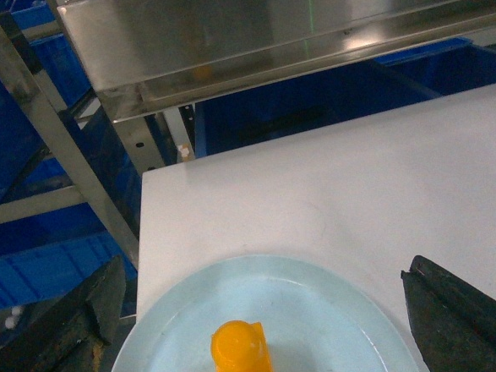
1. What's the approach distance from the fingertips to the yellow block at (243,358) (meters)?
0.027 m
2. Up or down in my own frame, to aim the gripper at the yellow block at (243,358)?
down
